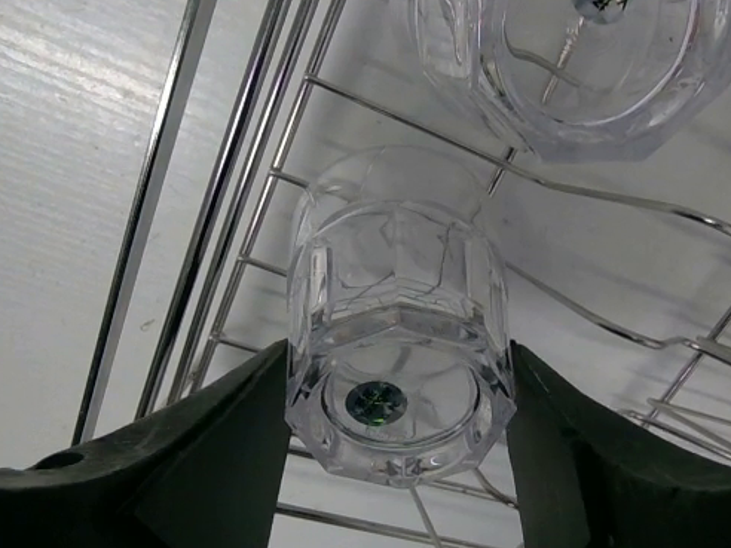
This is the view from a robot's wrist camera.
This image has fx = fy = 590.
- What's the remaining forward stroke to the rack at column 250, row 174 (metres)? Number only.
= 0.071
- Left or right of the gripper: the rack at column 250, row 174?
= left
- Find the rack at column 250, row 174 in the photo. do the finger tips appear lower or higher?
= lower
